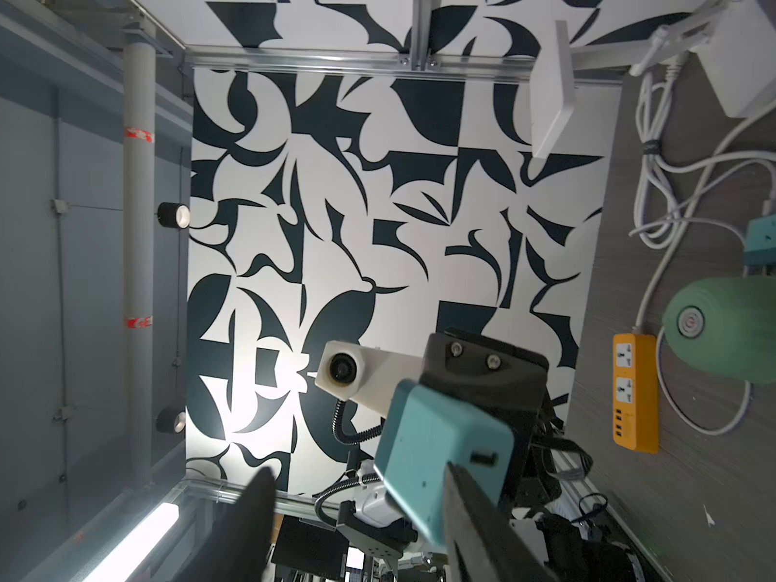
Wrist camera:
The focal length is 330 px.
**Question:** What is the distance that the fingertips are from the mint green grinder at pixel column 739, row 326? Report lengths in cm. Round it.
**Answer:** About 35 cm from the mint green grinder at pixel column 739, row 326.

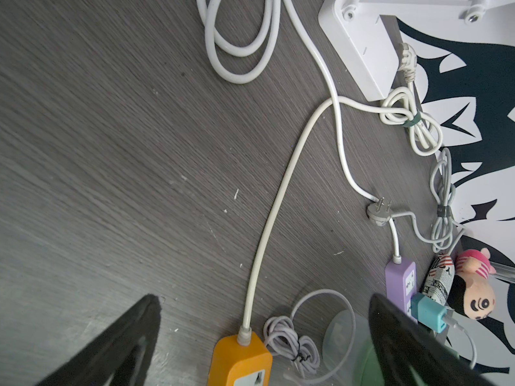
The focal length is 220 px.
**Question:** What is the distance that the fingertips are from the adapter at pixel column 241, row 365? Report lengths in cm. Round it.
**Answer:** About 13 cm from the adapter at pixel column 241, row 365.

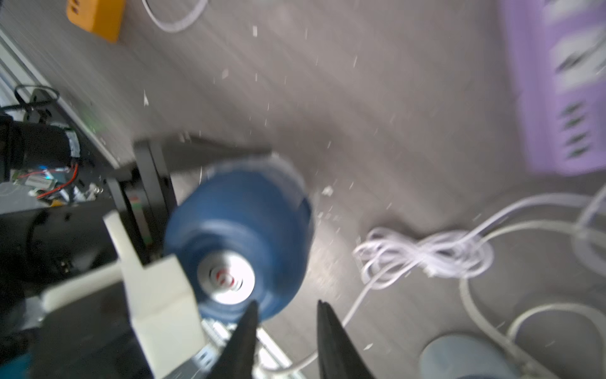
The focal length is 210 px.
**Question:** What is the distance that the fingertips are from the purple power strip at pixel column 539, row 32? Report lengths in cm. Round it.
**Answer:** About 25 cm from the purple power strip at pixel column 539, row 32.

